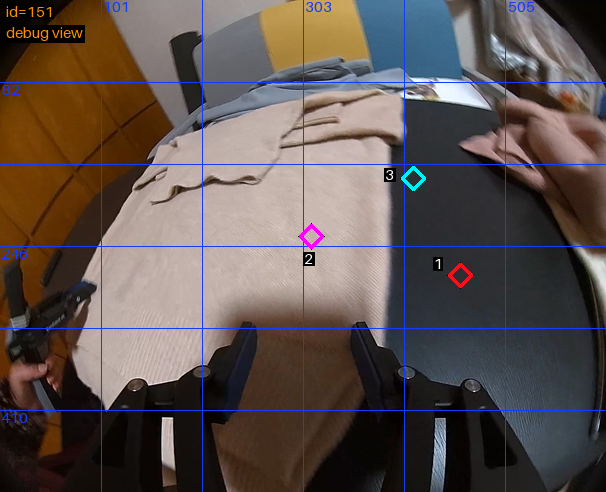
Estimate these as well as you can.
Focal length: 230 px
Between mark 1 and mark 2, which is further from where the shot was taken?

mark 2

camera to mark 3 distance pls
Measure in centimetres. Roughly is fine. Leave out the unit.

19

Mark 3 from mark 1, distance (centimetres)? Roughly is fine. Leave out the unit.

11

